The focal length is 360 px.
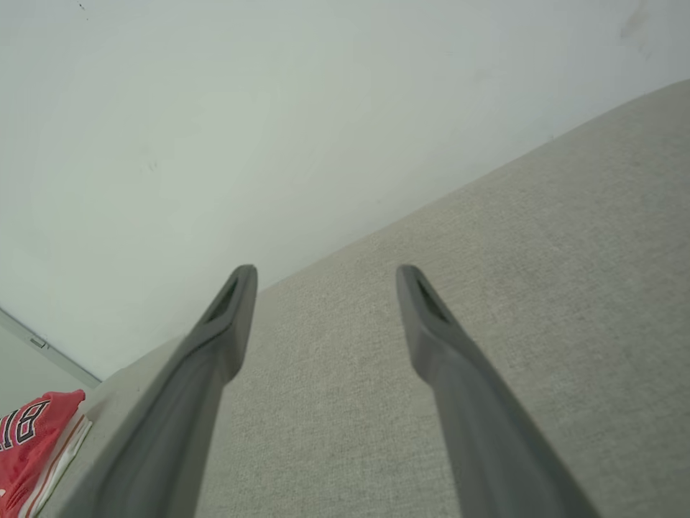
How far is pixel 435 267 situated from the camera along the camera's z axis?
13.36 inches

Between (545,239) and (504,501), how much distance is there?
0.28m

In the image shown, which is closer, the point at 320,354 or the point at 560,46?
the point at 320,354

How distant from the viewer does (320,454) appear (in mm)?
249

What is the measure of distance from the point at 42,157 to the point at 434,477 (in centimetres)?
83.2

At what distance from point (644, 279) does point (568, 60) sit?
0.45m

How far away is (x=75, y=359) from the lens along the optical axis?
945 millimetres

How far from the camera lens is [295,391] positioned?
1.015 ft

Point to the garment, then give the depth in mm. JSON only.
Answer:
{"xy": [25, 439], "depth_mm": 429}

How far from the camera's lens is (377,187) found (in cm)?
63.7

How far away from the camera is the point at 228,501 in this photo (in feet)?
0.85

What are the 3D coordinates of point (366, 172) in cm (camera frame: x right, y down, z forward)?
(3.7, -15.4, 62.3)

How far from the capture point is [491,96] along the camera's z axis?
0.55 m

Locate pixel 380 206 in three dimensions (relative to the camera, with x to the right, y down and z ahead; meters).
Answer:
(0.065, -0.097, 0.656)

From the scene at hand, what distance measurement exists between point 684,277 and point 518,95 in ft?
1.42

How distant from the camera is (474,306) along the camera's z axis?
0.28 meters

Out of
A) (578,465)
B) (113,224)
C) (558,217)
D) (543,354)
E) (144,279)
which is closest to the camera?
(578,465)

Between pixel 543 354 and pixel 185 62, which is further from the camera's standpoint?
pixel 185 62
